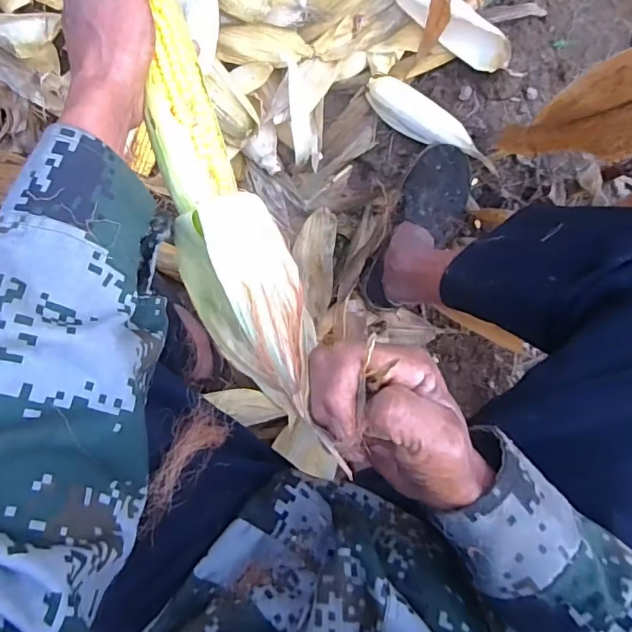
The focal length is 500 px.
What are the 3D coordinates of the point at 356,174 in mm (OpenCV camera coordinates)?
(67, -250, 861)

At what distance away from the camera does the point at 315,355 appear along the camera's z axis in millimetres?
325

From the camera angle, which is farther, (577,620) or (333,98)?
(333,98)

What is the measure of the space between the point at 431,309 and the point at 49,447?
2.300 feet

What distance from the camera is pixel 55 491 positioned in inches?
9.92

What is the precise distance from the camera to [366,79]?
0.846 meters

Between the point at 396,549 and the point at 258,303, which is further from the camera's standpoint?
the point at 396,549

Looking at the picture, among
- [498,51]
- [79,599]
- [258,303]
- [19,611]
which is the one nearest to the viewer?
[19,611]

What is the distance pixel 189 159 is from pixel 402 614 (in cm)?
32.9

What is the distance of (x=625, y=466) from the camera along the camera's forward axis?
0.414 m

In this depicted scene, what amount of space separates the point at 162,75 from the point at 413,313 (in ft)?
1.980

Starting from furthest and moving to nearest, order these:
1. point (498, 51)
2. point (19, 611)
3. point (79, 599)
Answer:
point (498, 51), point (79, 599), point (19, 611)

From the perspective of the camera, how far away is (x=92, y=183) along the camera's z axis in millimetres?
279

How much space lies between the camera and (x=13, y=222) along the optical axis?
0.265 m

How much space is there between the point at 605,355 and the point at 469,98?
547mm

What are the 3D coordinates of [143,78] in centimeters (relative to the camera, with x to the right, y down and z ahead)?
(-12.2, -16.9, 31.9)

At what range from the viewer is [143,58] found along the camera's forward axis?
0.305m

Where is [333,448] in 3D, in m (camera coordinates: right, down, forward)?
(0.007, 0.075, 0.308)

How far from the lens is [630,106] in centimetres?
51.7

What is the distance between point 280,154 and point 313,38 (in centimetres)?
19.9

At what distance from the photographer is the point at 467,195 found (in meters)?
0.817

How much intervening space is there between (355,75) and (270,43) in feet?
0.539

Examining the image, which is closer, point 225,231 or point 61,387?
point 61,387
